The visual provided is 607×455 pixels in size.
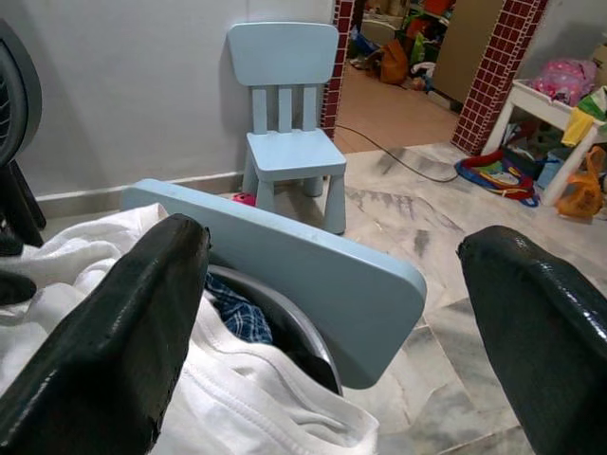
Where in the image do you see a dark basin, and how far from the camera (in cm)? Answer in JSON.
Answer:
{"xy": [284, 318], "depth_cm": 37.9}

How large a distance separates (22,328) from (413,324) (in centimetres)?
31.4

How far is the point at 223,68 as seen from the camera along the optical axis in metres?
1.25

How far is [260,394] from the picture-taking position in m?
0.23

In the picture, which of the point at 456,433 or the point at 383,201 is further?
the point at 383,201

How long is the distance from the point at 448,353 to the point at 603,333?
1096 mm

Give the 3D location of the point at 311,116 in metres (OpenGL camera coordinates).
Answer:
(0.031, 0.391, -1.373)

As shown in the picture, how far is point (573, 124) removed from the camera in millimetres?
1496

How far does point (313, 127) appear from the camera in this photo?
139.1 centimetres

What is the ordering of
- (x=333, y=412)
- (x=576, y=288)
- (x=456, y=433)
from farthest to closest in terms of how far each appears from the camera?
(x=456, y=433)
(x=333, y=412)
(x=576, y=288)

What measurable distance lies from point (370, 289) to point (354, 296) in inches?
0.76

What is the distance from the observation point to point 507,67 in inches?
66.70

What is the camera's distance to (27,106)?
52.0 centimetres

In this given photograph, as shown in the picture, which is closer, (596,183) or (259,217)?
(259,217)

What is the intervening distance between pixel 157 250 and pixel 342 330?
1.184ft

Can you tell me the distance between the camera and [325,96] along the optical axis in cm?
141.3

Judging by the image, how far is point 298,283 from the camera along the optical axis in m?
0.40

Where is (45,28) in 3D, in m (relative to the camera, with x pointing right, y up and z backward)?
(-0.686, 0.525, -1.021)
